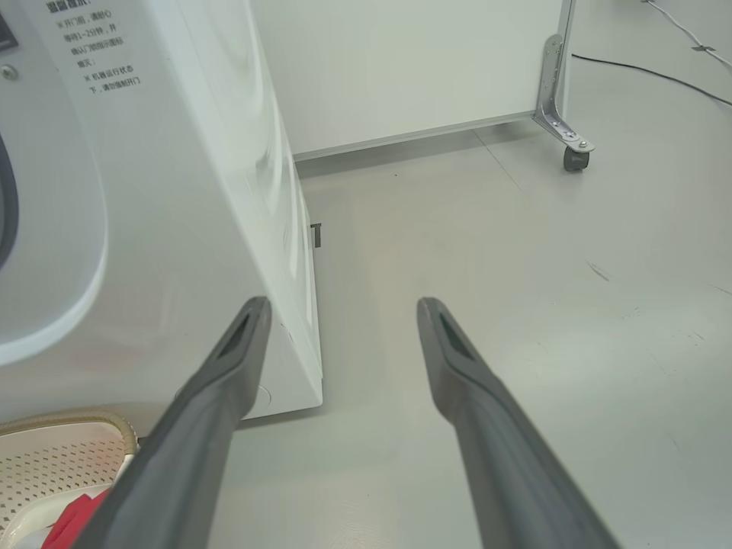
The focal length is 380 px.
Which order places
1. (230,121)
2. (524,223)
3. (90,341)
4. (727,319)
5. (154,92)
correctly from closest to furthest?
(154,92) → (230,121) → (90,341) → (727,319) → (524,223)

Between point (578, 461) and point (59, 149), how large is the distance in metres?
0.532

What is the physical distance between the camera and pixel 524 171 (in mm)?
835

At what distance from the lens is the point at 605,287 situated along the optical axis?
22.82 inches

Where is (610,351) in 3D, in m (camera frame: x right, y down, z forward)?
(0.309, 0.098, 0.505)

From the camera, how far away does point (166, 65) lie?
0.583ft

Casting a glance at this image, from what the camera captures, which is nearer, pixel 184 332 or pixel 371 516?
pixel 184 332

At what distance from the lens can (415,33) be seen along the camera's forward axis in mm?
716

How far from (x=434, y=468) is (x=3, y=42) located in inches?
19.34

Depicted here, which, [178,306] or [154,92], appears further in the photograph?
[178,306]

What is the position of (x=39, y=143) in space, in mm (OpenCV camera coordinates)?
(-197, -79, 203)

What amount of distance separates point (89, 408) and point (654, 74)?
153.7 centimetres

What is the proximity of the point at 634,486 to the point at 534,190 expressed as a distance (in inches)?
21.50

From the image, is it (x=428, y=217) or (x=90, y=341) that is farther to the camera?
(x=428, y=217)

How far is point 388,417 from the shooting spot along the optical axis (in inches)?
18.35

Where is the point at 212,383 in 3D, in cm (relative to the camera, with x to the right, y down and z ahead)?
(-3.1, 2.2, 7.2)

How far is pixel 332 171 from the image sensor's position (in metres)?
0.930

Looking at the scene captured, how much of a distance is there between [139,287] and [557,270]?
0.585 m

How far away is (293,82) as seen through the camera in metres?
0.745

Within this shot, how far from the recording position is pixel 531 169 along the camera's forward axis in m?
0.835

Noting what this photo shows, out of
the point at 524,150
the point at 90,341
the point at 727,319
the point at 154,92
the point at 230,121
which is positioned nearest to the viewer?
the point at 154,92

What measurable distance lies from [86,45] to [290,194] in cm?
37.2

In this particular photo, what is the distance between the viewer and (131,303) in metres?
0.281
